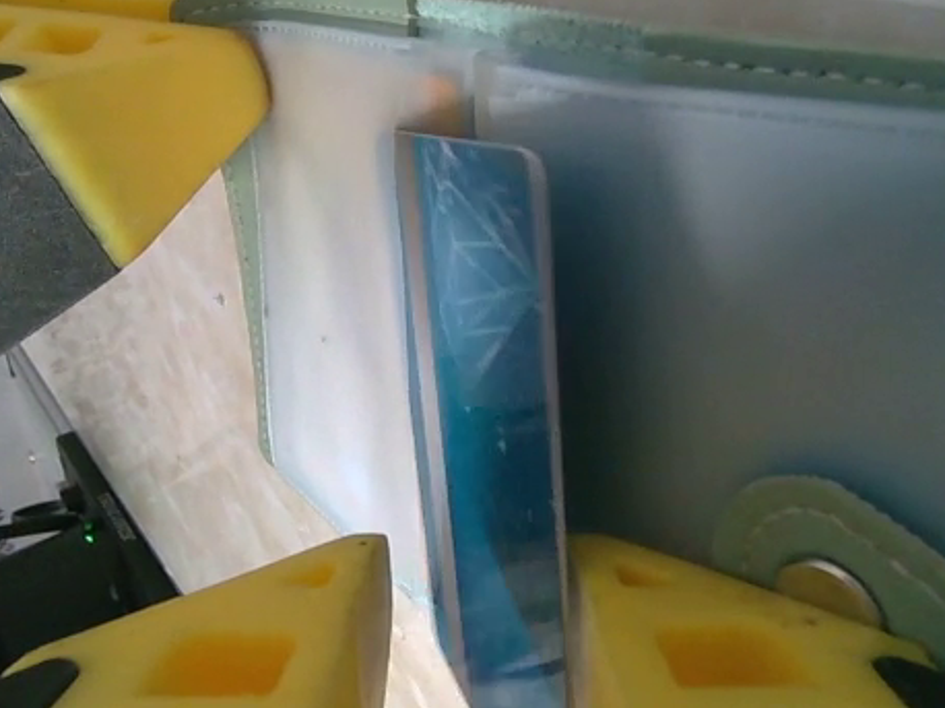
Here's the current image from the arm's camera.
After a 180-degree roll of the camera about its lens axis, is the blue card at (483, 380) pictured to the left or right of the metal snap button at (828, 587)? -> right
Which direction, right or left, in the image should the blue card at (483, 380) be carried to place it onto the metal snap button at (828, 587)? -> right
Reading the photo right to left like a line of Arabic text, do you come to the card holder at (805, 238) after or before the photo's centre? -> before
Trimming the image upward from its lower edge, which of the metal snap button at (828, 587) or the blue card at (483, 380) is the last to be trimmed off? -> the blue card
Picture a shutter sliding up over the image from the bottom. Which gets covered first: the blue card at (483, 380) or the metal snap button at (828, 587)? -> the metal snap button
